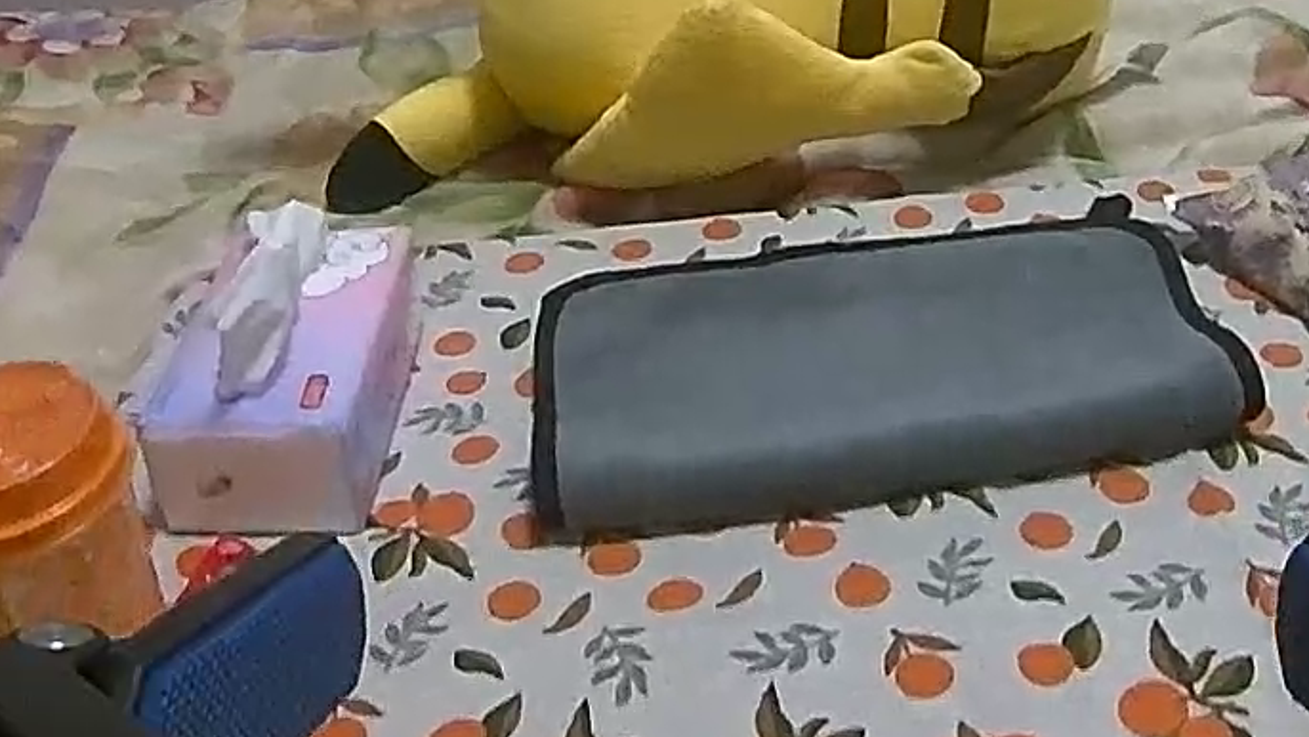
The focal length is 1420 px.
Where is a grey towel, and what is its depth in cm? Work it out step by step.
Position in the image: (886, 377)
Endpoints: (532, 420), (1220, 322)
Size in the image = sqrt((1220 - 532)^2 + (420 - 322)^2) = 695 px
Real size ≈ 30.6 cm
Depth = focal length * real size / size in the image = 1420 * 30.6 / 695 = 62.5 cm
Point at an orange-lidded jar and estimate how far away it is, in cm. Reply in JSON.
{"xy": [27, 491], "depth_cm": 36.7}
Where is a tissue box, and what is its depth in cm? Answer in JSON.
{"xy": [285, 377], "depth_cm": 54.5}
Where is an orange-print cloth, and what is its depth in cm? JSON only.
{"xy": [819, 730], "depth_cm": 46.0}
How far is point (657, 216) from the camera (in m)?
0.81
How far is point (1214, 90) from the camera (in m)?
0.93
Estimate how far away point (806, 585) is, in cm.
52.3
